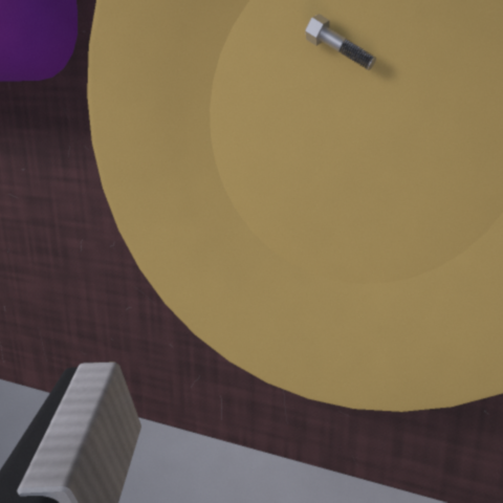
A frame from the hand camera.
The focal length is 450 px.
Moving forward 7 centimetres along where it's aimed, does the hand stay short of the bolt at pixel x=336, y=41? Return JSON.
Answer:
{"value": true}
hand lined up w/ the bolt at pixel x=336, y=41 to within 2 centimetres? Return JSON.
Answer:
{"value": false}
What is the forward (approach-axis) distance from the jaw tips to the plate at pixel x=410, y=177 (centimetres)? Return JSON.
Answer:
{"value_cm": 11.1}
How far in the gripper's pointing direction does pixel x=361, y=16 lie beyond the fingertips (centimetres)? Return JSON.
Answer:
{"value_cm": 14.1}
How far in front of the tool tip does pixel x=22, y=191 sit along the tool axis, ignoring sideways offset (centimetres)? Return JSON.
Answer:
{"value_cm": 18.8}
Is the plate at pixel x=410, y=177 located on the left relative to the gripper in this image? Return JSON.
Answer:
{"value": false}
